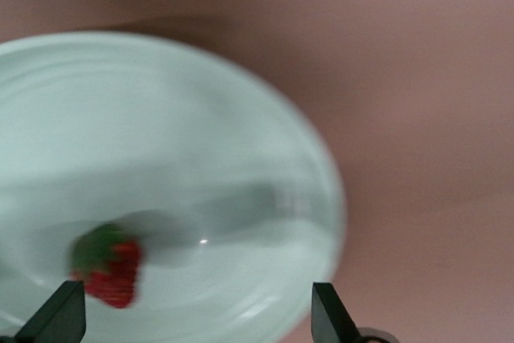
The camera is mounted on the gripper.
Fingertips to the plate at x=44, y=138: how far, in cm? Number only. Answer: 9.3
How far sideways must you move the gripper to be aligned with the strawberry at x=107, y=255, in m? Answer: 0.042 left
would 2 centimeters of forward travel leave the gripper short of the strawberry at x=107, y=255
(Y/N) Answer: N
